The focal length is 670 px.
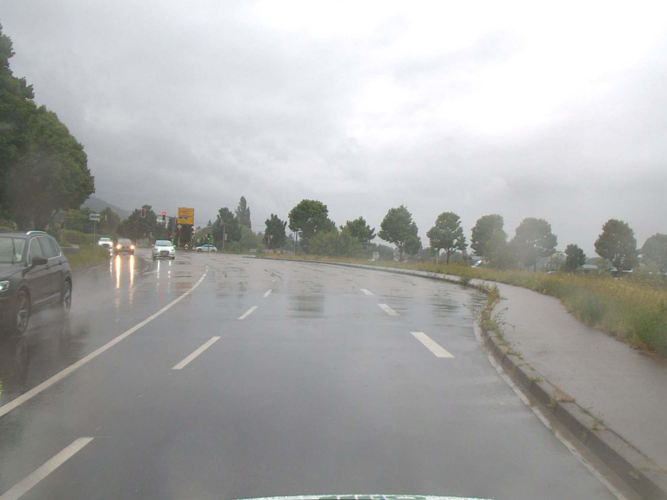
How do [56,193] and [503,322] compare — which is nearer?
[503,322]

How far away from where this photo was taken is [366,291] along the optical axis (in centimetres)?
2307

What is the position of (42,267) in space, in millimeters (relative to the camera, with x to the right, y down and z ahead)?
(-4782, 274, 11086)

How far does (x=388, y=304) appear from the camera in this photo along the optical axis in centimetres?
1836

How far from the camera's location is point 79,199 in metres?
70.0

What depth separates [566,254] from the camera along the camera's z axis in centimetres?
919

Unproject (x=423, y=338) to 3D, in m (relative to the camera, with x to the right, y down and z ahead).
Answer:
(1.58, 1.46, 11.73)

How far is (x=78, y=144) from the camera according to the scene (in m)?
62.2

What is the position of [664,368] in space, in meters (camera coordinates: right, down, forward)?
(4.14, 1.42, 8.41)

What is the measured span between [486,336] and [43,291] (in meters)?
7.58

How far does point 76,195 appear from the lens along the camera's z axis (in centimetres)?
6142

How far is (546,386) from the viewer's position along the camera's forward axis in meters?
7.18

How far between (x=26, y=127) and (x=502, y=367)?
32.6 m

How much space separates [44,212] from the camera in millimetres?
62076

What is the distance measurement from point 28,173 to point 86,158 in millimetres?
20689

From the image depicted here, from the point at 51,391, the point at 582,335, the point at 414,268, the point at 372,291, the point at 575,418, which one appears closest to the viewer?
the point at 575,418

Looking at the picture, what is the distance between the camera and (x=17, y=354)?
11.0 meters

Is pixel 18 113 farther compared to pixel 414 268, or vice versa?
pixel 414 268

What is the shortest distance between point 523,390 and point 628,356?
222 centimetres

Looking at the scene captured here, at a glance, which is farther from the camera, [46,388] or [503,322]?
[503,322]

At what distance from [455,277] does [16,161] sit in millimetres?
23750

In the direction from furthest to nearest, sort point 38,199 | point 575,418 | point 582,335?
1. point 38,199
2. point 582,335
3. point 575,418

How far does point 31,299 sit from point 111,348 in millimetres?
2385
